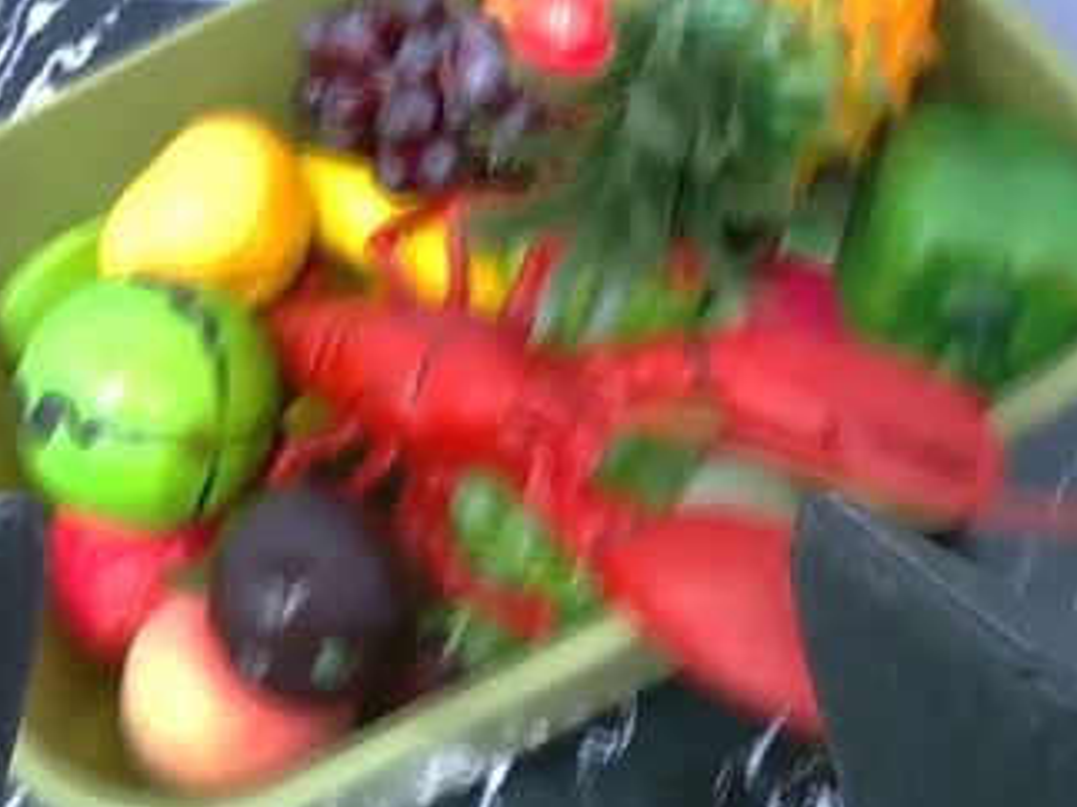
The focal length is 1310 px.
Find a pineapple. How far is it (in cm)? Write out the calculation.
Pixel: (775, 1)
Edge pixels: (615, 24), (851, 163)
Size in pixels = sqrt((851 - 615)**2 + (163 - 24)**2) = 274 px
Actual size ~ 8.6 cm
Distance from the camera = focal length * actual size / size in pixels = 1310 * 8.6 / 274 = 41.1 cm
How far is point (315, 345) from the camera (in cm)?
41.4
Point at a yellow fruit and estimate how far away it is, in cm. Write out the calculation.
Pixel: (221, 211)
Edge pixels: (132, 185), (311, 223)
Size in pixels = sqrt((311 - 132)**2 + (223 - 185)**2) = 183 px
Actual size ~ 6.3 cm
Distance from the camera = focal length * actual size / size in pixels = 1310 * 6.3 / 183 = 45.1 cm
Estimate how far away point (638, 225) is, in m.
0.384
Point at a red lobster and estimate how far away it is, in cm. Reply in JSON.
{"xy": [441, 391], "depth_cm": 37.4}
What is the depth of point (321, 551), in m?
0.352
